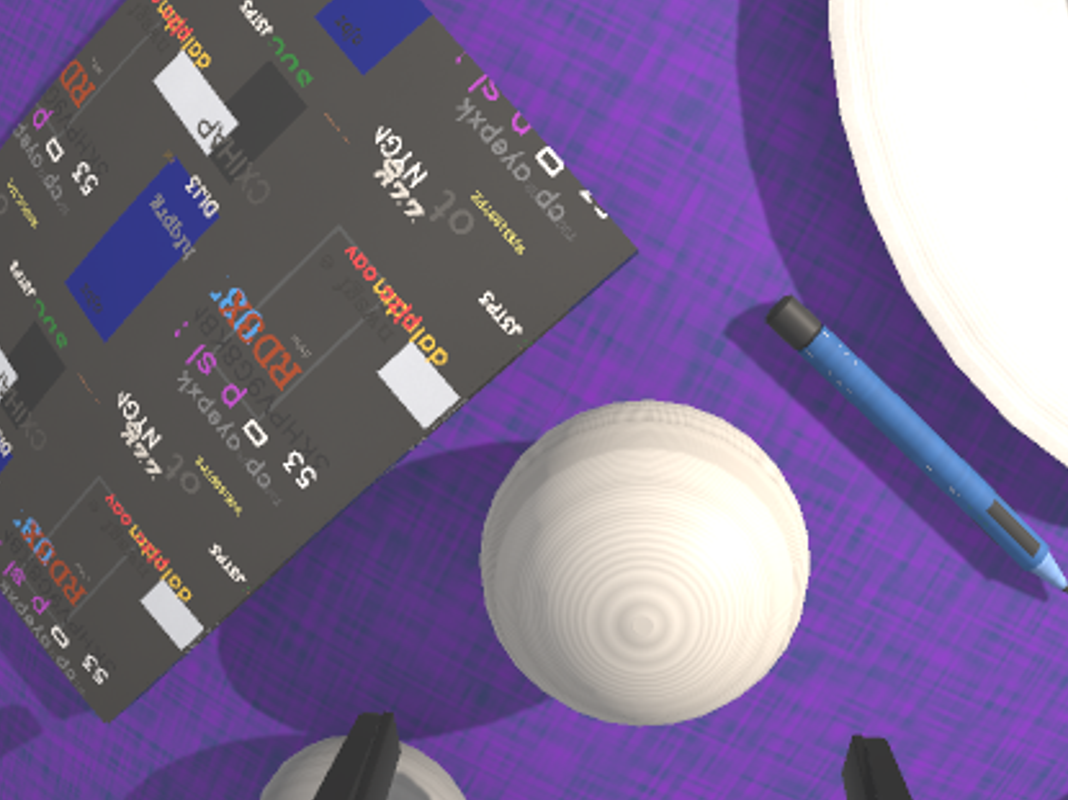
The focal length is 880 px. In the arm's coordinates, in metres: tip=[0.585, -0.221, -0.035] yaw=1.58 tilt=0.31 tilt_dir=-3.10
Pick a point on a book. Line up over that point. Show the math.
Book: at (225, 286)
Going straight down, the gripper lands at: (626, 683)
Offset right in the picture ≈ -0.095 m
Offset up in the picture ≈ 0.065 m
Picture right, in the arm's axes = (cos(yaw), sin(yaw)) = (cos(1.58), sin(1.58)) = (-0.009, 1.000)
Picture up, in the arm's axes = (-sin(yaw), cos(yaw)) = (-1.000, -0.009)
Move = offset right * picture right + offset up * picture up = -0.095 * (-0.009, 1.000) + 0.065 * (-1.000, -0.009) = (-0.064, -0.096) m
Goal = tip + move = (0.585, -0.221) + (-0.064, -0.096) = (0.521, -0.317) m
Distance to move = sqrt((-0.064)^2 + (-0.096)^2) = 0.115 m
Lined up before moving (within 0.02 m)? 0.115 >= 0.02, so no
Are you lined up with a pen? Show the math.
Pen: at (912, 438)
Going straight down, the gripper lands at: (626, 683)
Offset right in the picture ≈ 0.063 m
Offset up in the picture ≈ 0.036 m
Picture right, in the arm's axes = (cos(yaw), sin(yaw)) = (cos(1.58), sin(1.58)) = (-0.009, 1.000)
Picture up, in the arm's axes = (-sin(yaw), cos(yaw)) = (-1.000, -0.009)
Move = offset right * picture right + offset up * picture up = 0.063 * (-0.009, 1.000) + 0.036 * (-1.000, -0.009) = (-0.037, 0.063) m
Goal = tip + move = (0.585, -0.221) + (-0.037, 0.063) = (0.548, -0.158) m
Distance to move = sqrt((-0.037)^2 + 0.063^2) = 0.073 m
Lined up (within 0.02 m)? 0.073 >= 0.02, so no
